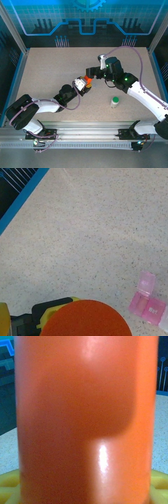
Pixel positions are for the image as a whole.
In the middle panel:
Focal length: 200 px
Q: Please estimate how far the pink lid near (146, 283) lies from the pill box near (156, 309). No need to be exact.
A: Approximately 2 in
Q: What's the minimum gripper opening that fits around the pink lid near (146, 283)? No need to be exact.
A: Approximately 1 in
